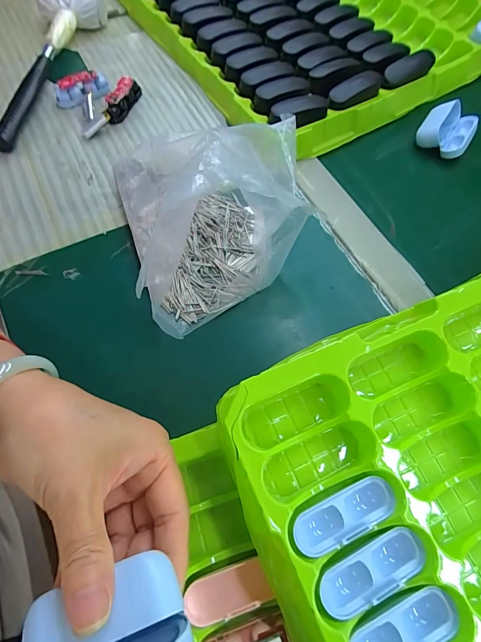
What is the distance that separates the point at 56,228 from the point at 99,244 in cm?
4.8

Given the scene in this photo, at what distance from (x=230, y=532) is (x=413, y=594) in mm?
110

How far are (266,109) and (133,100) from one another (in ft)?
0.527

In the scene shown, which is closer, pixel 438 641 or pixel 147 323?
pixel 438 641

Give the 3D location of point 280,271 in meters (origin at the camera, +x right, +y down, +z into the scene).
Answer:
(0.034, -0.042, 0.310)

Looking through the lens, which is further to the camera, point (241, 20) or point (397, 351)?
point (241, 20)

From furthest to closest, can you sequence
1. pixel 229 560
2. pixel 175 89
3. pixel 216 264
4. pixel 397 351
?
pixel 175 89 > pixel 216 264 > pixel 397 351 > pixel 229 560

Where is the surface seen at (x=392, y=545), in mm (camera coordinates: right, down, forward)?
(88, 131, 210)

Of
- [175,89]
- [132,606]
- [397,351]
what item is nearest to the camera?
[132,606]

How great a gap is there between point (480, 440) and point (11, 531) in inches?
13.25

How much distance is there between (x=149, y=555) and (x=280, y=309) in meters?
0.204

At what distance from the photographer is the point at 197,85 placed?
16.35 inches

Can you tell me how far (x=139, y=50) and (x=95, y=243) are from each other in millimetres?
289

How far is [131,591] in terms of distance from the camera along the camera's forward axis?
0.499ft

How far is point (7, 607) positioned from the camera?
0.248m

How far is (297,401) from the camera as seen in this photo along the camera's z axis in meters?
0.246

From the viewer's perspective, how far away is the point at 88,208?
1.152ft

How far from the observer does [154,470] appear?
0.618ft

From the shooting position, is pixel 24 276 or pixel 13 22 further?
pixel 13 22

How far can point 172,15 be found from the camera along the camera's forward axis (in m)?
0.434

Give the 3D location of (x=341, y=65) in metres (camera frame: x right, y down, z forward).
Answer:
(0.111, -0.280, 0.396)

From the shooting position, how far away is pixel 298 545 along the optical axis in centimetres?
20.1

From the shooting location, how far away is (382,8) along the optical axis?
1.623ft
